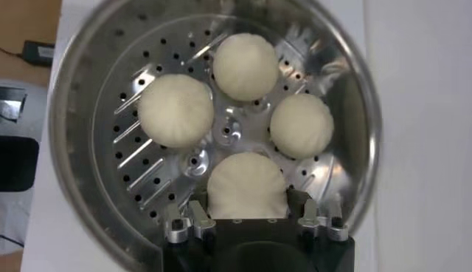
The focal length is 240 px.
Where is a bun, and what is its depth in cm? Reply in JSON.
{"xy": [245, 185], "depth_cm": 23.4}
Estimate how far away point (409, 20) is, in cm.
55.1
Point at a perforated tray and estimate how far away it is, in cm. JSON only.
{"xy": [141, 166], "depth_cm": 25.3}
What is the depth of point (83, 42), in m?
0.196
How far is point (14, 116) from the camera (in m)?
0.808
